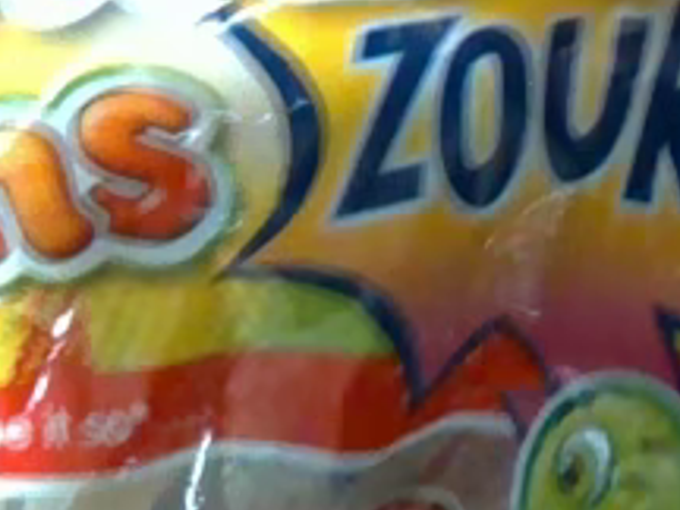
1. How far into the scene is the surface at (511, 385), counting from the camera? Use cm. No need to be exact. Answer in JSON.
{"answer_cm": 7}
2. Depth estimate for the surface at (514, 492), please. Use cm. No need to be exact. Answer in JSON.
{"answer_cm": 7}
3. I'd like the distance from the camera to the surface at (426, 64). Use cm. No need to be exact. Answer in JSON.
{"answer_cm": 7}
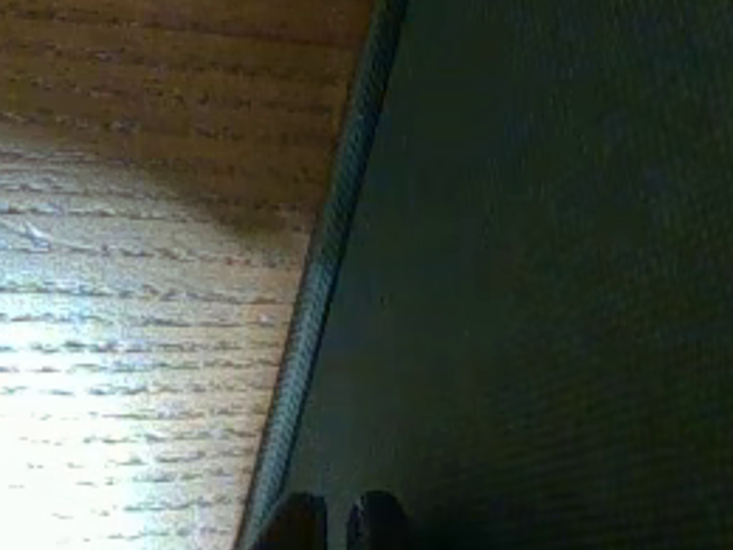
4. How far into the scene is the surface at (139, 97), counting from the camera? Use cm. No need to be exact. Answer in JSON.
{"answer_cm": 10}
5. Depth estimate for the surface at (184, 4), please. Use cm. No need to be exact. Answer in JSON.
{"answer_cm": 10}
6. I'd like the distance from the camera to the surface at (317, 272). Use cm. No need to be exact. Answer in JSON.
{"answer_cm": 12}
